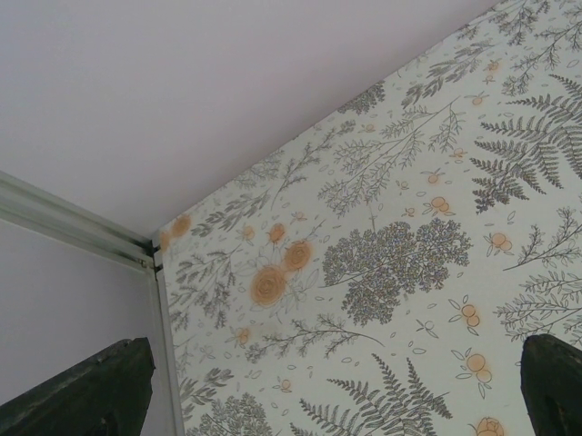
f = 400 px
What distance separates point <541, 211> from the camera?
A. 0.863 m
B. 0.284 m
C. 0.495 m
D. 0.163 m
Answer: B. 0.284 m
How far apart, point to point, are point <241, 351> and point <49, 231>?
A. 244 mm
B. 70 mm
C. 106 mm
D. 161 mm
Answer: A. 244 mm
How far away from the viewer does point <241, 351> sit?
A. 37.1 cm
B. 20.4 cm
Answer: A. 37.1 cm
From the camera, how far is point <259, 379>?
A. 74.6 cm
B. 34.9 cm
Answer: B. 34.9 cm
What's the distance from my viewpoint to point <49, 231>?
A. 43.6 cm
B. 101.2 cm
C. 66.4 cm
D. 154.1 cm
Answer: A. 43.6 cm
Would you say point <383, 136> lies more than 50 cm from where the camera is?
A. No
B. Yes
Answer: A. No
